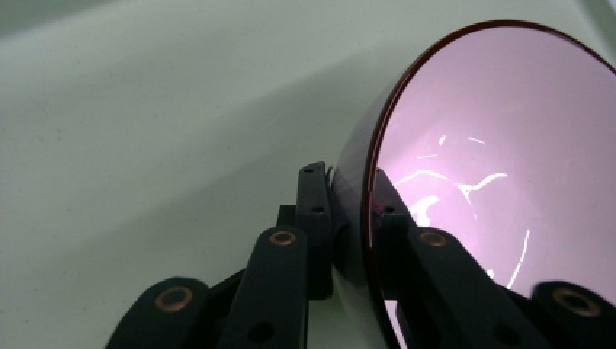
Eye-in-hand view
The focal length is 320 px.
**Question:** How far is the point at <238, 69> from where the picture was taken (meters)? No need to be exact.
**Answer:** Around 0.13 m.

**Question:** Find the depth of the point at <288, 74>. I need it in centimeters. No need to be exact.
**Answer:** Estimated at 14 cm.

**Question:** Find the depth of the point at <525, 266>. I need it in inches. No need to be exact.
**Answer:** The depth is 6 in.

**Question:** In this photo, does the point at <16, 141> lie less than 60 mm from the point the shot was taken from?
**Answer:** No

